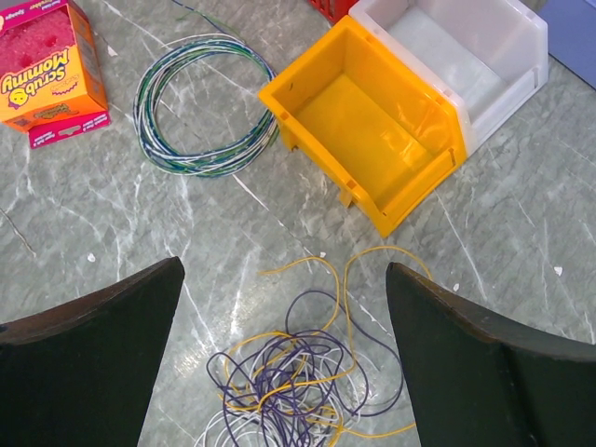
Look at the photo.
- Is the translucent white bin at (480, 50) less or more of a hazard to an arm working on the right side of the view than to one on the left?
a) less b) more
- b) more
- Which vertical rule-of-thirds line is the translucent white bin at (480, 50) nearer to: left or right?
a) right b) left
- a) right
